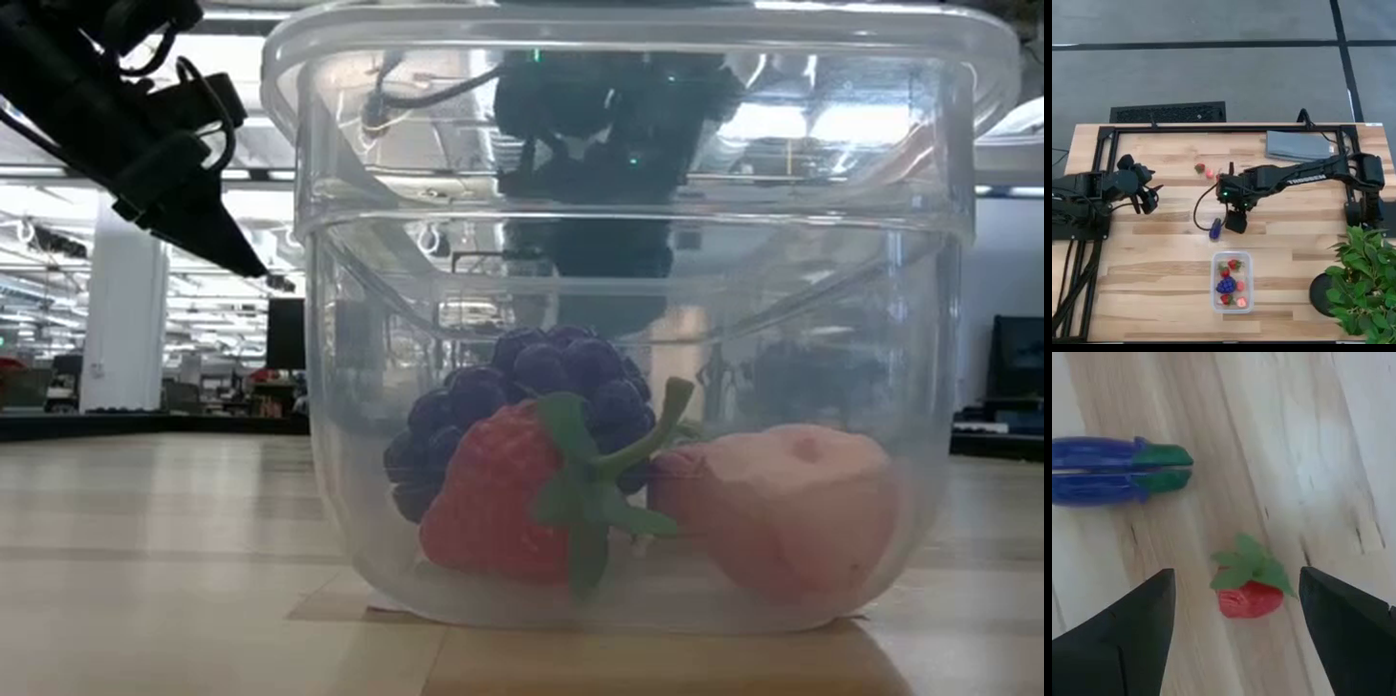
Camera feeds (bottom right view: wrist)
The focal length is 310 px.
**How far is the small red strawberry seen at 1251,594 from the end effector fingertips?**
I estimate 2.0 cm.

